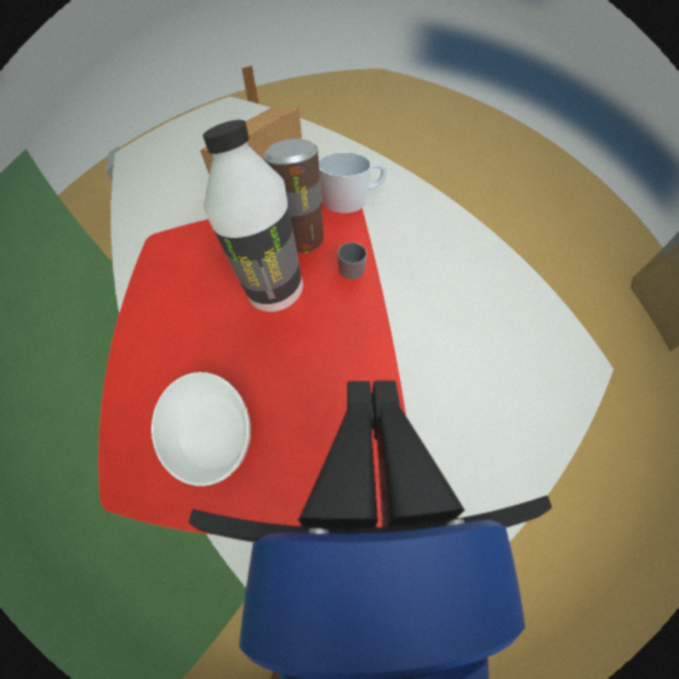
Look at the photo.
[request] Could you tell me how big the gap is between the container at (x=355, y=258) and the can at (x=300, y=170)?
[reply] 3.6 centimetres
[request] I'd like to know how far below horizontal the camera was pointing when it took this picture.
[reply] 66°
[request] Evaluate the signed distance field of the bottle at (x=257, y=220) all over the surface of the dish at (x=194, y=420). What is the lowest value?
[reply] 8.8 centimetres
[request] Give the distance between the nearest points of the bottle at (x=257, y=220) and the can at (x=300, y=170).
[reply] 1.9 centimetres
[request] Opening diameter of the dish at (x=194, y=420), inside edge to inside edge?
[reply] 9.9 centimetres
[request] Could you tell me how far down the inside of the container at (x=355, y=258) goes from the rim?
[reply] 2.7 centimetres
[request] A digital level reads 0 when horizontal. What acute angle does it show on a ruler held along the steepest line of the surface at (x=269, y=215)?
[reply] 90°
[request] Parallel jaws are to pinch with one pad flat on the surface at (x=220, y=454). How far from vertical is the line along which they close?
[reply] 0°
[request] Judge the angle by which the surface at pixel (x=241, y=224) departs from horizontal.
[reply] 90°
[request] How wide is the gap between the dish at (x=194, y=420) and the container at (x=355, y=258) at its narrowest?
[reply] 16.8 centimetres
